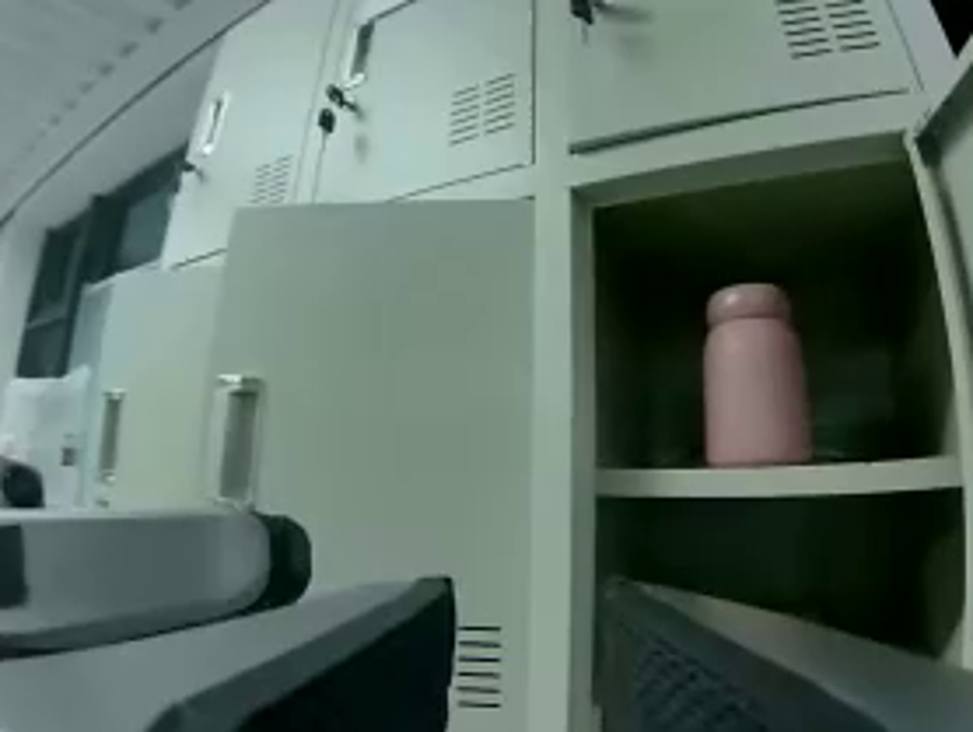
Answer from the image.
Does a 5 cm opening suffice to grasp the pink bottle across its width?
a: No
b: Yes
a: No
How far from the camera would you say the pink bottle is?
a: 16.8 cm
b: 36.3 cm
b: 36.3 cm
